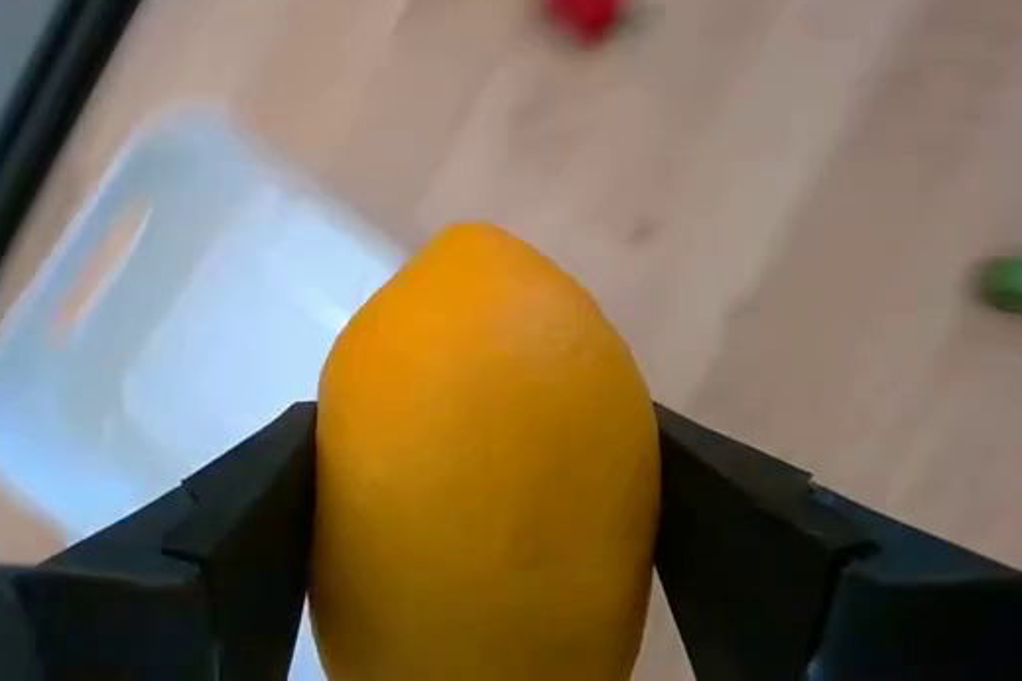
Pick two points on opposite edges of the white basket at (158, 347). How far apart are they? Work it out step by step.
Real size ≈ 18.8 cm
Edges: (36, 510), (290, 179)
Size in the image = √((290 - 36)² + (510 - 179)²) = 417 px
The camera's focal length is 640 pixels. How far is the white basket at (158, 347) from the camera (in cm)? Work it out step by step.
Depth = focal length × real size / size in the image = 640 × 18.8 / 417 = 28.9 cm
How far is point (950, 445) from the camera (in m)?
0.25
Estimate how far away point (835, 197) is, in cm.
25.7
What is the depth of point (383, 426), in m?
0.08
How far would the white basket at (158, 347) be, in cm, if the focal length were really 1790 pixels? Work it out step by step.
Depth = focal length × real size / size in the image = 1790 × 18.8 / 417 = 80.7 cm
